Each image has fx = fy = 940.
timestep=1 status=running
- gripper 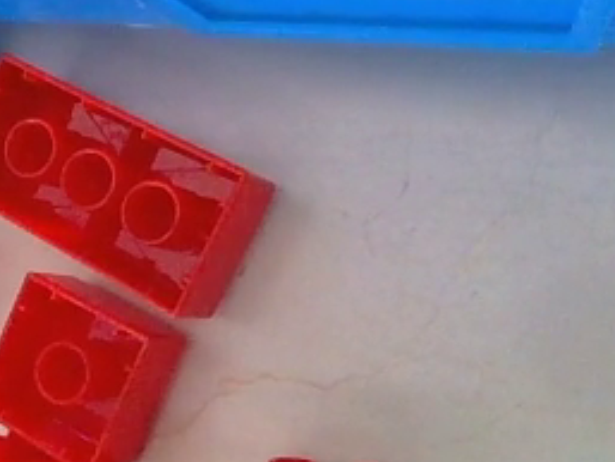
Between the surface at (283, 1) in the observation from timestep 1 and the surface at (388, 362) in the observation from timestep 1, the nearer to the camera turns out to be the surface at (283, 1) in the observation from timestep 1.
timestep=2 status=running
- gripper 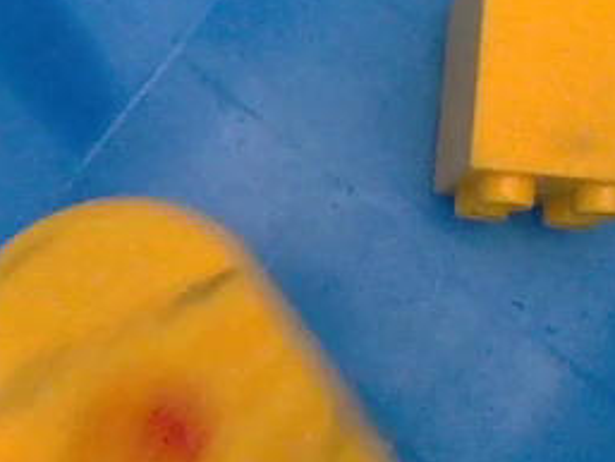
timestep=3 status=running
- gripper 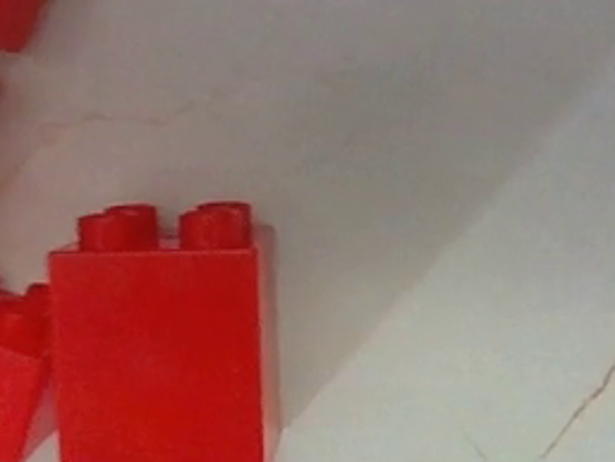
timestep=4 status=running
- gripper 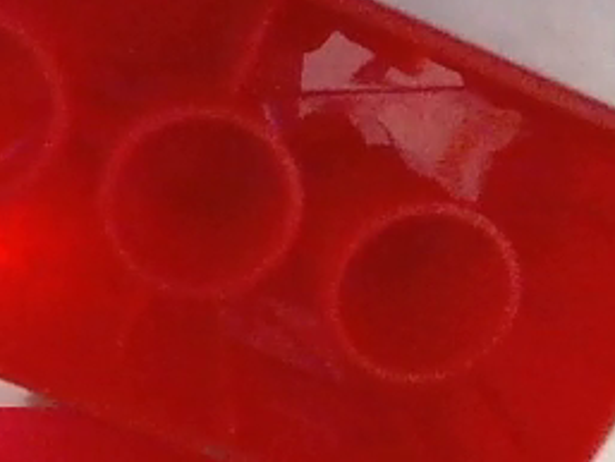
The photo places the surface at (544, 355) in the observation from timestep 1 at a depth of 19cm.
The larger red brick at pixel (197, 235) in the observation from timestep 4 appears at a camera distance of 6cm.
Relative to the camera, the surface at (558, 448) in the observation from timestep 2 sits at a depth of 19cm.
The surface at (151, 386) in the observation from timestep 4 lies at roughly 6cm from the camera.
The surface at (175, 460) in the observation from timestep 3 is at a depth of 14cm.
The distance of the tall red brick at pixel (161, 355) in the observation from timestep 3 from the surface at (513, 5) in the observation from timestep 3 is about 8cm.
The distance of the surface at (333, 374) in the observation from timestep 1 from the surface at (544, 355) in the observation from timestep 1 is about 4cm.
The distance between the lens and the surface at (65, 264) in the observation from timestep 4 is 6cm.
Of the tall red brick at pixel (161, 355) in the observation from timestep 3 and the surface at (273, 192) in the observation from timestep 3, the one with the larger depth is the surface at (273, 192) in the observation from timestep 3.
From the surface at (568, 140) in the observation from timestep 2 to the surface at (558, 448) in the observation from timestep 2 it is 6cm.
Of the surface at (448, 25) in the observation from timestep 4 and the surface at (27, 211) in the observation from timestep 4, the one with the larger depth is the surface at (448, 25) in the observation from timestep 4.
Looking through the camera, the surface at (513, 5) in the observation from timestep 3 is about 16cm away.
